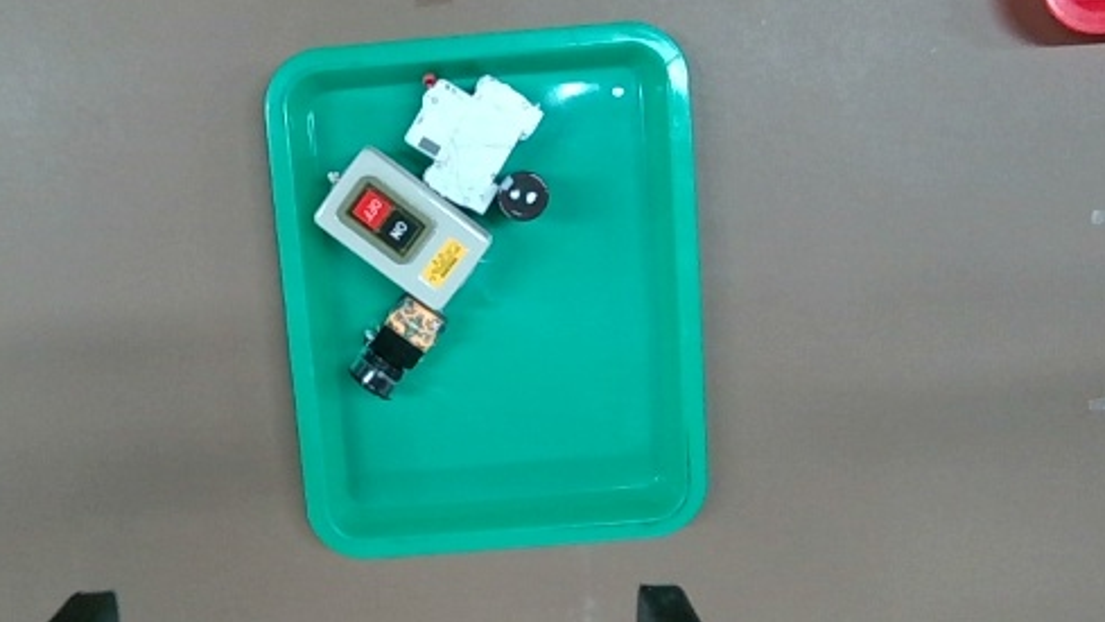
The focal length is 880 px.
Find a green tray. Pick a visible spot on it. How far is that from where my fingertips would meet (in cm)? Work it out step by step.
Where the fingertips would meet: at (383, 605), depth ≈ 16.4 cm
Green tray: at (545, 424), depth ≈ 59.6 cm
Ahead = object depth - fingertip depth = 59.6 - 16.4 = 43.2 cm
Right of the fingertips ≈ 8.3 cm
Down from the fingertips ≈ 3.9 cm
Total distance = √(ahead² + right² + down²) = √(43.2² + 8.3² + 3.9²) = 44.2 cm
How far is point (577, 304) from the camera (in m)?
0.586
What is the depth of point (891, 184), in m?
0.575
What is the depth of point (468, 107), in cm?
53.7
